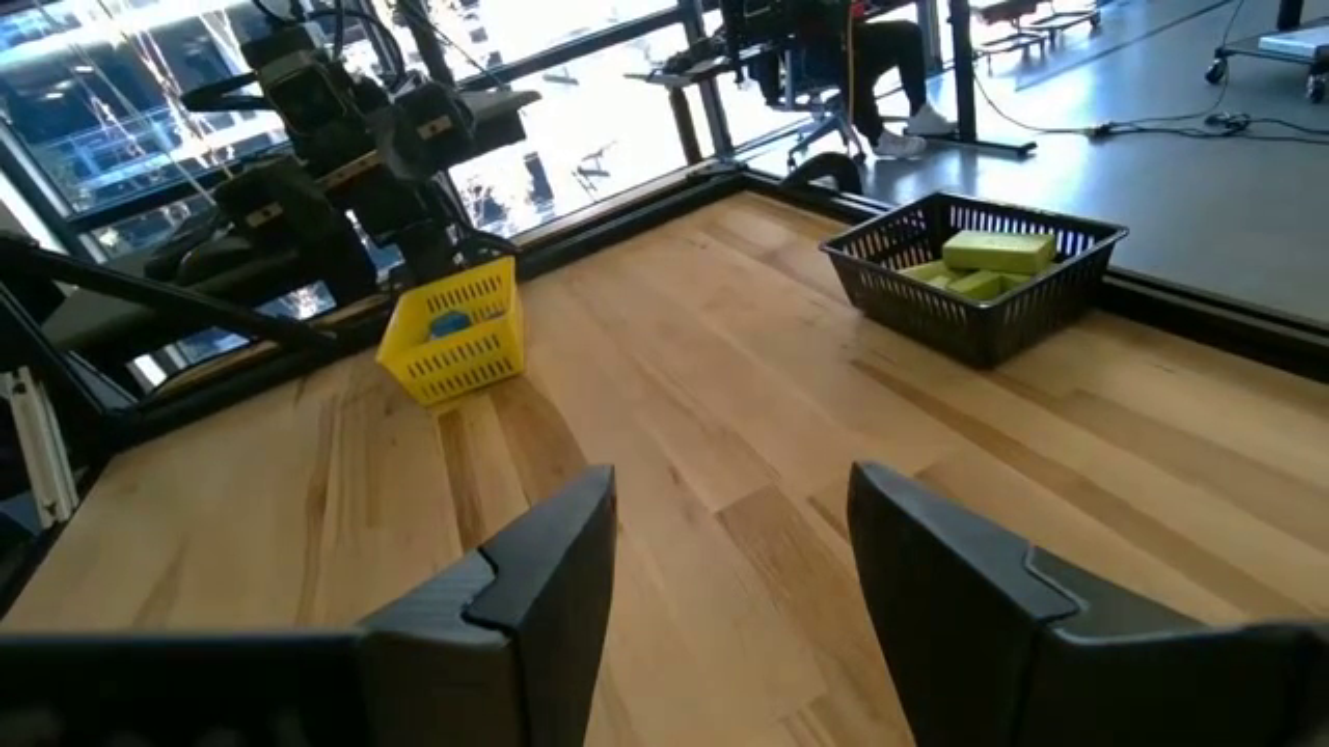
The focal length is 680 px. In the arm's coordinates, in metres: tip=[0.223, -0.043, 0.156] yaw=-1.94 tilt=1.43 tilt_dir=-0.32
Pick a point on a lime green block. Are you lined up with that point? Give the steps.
Lime green block: pixel (1004, 252)
Going straight down, the gripper lands: below the image
Gap right in the image: about 0.163 m
Gap up in the image: about 0.317 m
Image right, in the arm's axes = (cos(yaw), sin(yaw)) = (cos(-1.94), sin(-1.94)) = (-0.361, -0.933)
Image up, in the arm's axes = (-sin(yaw), cos(yaw)) = (0.933, -0.361)
Move = gap right * image right + gap up * image up = 0.163 * (-0.361, -0.933) + 0.317 * (0.933, -0.361) = (0.237, -0.267) m
Target = tip + move = (0.223, -0.043) + (0.237, -0.267) = (0.460, -0.310) m
Length of the move = sqrt(0.237^2 + (-0.267)^2) = 0.357 m
Lined up (within 0.02 m)? 0.357 >= 0.02, so no
